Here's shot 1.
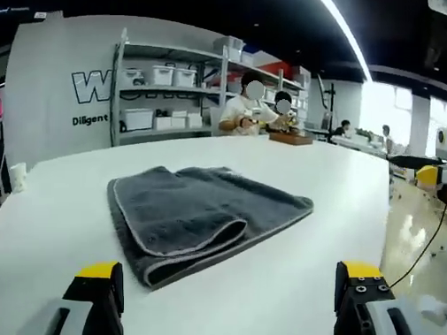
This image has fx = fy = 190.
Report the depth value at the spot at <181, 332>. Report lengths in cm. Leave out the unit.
12.1
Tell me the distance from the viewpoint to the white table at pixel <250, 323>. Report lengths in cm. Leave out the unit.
13.6
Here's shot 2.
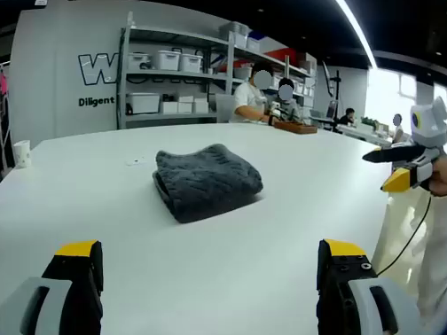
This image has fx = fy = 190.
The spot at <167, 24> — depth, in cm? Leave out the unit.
224.0
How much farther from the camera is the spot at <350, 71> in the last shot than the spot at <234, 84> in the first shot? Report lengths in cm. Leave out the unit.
154.9
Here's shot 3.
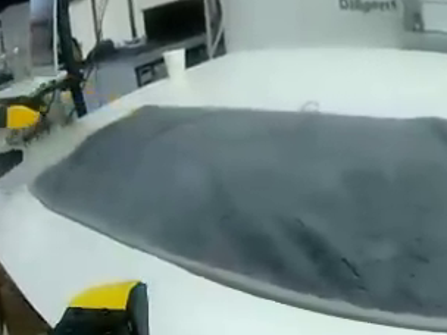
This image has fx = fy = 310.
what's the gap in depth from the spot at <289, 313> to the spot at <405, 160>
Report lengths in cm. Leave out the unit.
11.0
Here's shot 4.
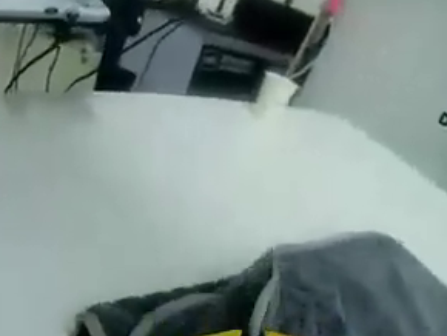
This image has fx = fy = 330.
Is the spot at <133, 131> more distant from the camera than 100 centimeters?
no
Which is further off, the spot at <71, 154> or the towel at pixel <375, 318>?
spot at <71, 154>
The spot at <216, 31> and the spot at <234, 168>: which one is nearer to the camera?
spot at <234, 168>
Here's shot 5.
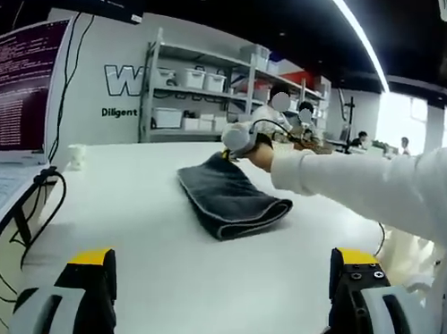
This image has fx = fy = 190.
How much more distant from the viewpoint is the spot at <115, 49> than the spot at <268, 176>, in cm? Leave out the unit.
127.4
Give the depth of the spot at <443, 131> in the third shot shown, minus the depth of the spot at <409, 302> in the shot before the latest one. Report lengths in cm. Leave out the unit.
9.0
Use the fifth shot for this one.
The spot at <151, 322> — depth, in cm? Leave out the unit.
14.1
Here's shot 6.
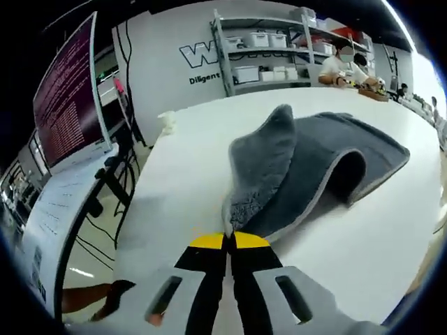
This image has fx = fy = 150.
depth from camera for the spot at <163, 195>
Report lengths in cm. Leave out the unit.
26.7
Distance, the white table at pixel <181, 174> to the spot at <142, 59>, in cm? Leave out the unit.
265.2
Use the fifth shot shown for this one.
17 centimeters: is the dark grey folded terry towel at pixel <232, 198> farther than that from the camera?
yes
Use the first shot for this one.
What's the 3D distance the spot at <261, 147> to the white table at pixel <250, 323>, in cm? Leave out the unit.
103.1
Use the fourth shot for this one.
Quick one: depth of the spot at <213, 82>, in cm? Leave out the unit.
223.4
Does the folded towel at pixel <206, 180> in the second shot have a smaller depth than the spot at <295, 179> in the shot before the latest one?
yes
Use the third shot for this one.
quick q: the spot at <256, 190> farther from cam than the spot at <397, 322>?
yes
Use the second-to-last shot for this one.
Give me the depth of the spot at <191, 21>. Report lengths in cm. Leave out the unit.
246.4
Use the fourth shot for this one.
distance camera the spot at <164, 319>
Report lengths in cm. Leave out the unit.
15.6
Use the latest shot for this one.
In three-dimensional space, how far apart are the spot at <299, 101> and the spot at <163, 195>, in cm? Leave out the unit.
71.7
